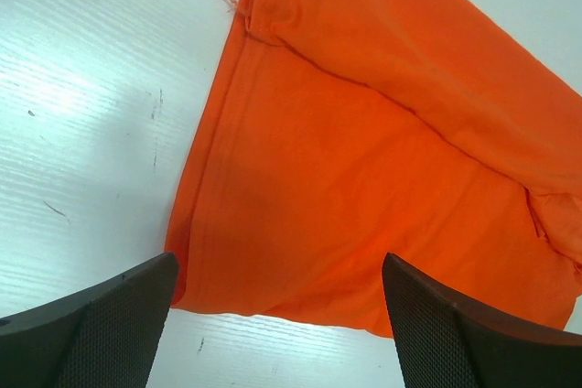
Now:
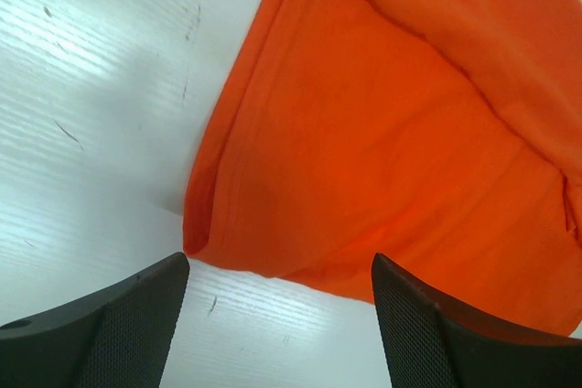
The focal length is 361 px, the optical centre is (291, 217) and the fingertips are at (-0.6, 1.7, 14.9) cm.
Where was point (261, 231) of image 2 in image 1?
[236, 275]
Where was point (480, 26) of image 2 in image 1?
[418, 70]
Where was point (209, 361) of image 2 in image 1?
out of view
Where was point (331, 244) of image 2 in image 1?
[305, 278]
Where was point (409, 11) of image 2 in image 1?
[349, 67]
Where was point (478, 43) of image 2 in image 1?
[418, 85]
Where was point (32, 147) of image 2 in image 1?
[25, 225]
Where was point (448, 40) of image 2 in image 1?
[390, 86]
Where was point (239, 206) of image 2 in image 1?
[213, 254]
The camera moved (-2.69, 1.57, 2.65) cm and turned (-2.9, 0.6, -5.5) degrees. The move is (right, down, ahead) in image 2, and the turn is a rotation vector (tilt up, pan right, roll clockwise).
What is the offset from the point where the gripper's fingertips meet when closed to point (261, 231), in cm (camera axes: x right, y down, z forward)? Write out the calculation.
In image 1: (236, 275)
Lens distortion: small
Without the rotation = (236, 275) rotated by (2.9, -0.6, 5.5) degrees = (228, 251)
Disparity in x = 228 - 261 = -33 px
Pixels from centre = 228 - 291 = -63 px
Depth = (focal length · move right - pixels from centre · move ahead) / disparity = (361 · (-2.69) - (-63) · 2.65) / (-33) = (-971.09 - (-166.95)) / (-33) = -804.14 / (-33) = 24.4 cm
Right of the camera = (x - centre x) · depth / focal length = (261 - 291) · 24.4 / 361 = -2.0 cm
Down from the camera = (y - centre y) · depth / focal length = (231 - 217) · 24.4 / 361 = 0.9 cm
From the fingertips = (right, down, depth) - fingertips = (-2.0, 0.9, 24.4) - (-0.6, 1.7, 14.9) = (-1.4, -0.8, 9.5) cm
Would closing now pinch that exact spot? no
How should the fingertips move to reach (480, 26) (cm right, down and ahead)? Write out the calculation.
In image 1: (418, 70)
Lens distortion: small
Without the rotation = (418, 70) rotated by (2.9, -0.6, 5.5) degrees = (431, 62)
Disparity in x = 431 - 480 = -49 px
Pixels from centre = 431 - 291 = 140 px
Depth = (focal length · move right - pixels from centre · move ahead) / disparity = (361 · (-2.69) - 140 · 2.65) / (-49) = (-971.09 - 371) / (-49) = -1342.09 / (-49) = 27.4 cm
Right of the camera ≈ 14.6 cm
Down from the camera ≈ -14.8 cm
From the fingertips = (right, down, depth) - fingertips = (14.6, -14.8, 27.4) - (-0.6, 1.7, 14.9) = (15.2, -16.5, 12.5) cm
Would closing now pinch that exact spot? no
